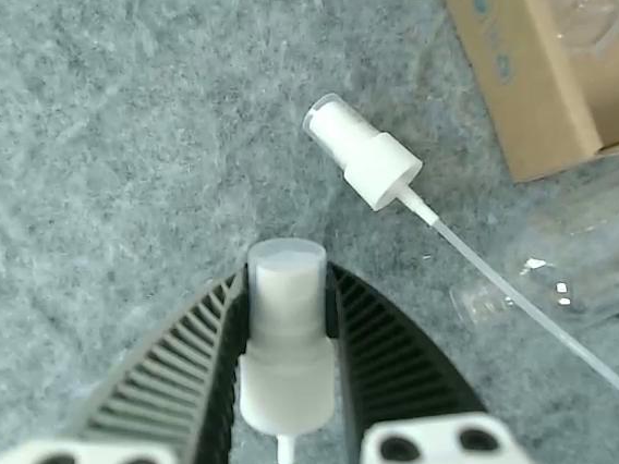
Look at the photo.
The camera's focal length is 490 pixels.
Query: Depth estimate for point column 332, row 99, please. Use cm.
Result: ~17.4 cm.
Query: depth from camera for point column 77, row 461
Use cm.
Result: ~7.2 cm.
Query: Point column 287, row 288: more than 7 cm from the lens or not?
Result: Yep.
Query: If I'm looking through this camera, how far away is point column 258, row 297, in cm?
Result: ~12.3 cm.
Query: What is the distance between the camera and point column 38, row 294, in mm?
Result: ~177 mm.
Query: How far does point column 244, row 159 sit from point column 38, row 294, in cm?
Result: ~8.7 cm.
